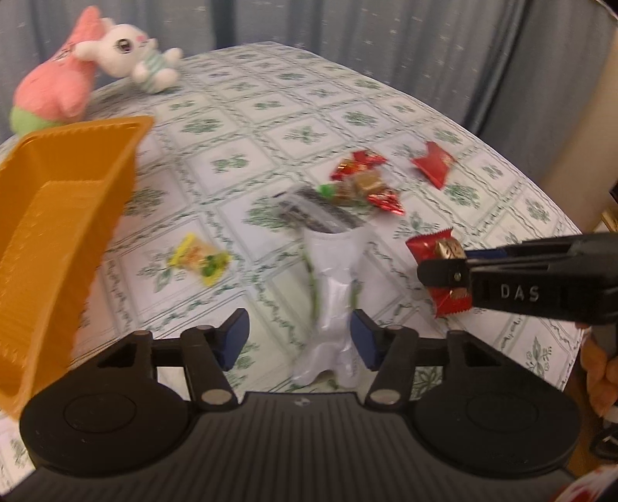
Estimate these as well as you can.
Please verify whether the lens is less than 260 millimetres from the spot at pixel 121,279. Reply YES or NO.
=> YES.
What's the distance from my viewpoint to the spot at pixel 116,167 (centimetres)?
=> 18.6 centimetres.
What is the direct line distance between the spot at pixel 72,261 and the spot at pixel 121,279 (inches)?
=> 2.6 inches.
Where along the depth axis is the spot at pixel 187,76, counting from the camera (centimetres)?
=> 44.4 centimetres.
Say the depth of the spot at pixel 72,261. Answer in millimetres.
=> 140 millimetres.
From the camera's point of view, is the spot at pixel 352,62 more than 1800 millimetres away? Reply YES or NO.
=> NO.
